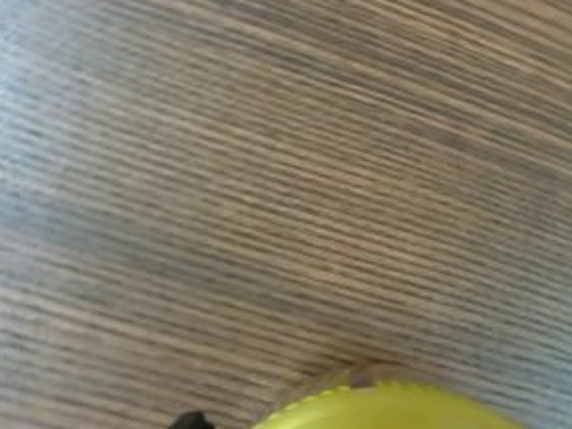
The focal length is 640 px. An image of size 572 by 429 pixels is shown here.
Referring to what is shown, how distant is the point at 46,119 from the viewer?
145 millimetres

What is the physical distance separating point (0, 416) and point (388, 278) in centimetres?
8.8

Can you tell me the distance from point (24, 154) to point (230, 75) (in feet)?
0.151

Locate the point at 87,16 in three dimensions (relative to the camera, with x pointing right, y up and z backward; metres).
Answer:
(-0.041, 0.042, -0.145)

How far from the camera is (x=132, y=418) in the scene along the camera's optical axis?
0.480 ft

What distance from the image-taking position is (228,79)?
14.6 centimetres

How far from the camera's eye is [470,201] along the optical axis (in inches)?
5.88

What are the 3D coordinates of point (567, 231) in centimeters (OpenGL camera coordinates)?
(7.0, -0.4, -15.0)

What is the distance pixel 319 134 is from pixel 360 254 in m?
0.029

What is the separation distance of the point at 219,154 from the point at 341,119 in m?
0.029

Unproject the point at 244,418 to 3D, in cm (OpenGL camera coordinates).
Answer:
(-0.9, -4.6, -14.8)

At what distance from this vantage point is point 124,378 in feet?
0.479

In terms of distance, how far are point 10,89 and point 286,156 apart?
58 mm

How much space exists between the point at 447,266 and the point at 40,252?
0.294 ft

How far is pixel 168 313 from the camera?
14.6cm

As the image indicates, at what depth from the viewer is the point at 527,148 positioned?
15.0 centimetres

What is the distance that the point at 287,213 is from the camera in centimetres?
14.7

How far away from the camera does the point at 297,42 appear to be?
5.79 inches
